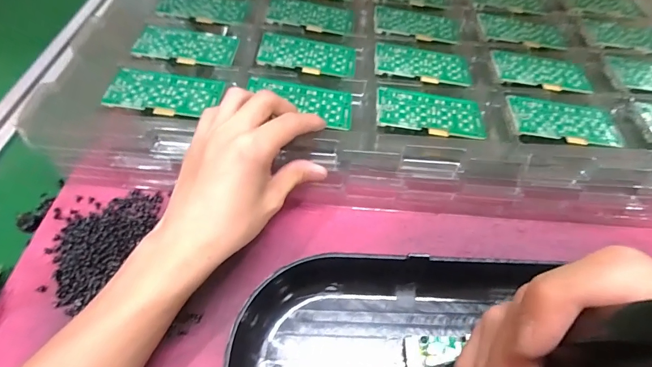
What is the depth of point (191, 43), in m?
0.361
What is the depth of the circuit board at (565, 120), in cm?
32.8
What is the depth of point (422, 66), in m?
0.367
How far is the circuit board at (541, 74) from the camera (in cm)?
37.1
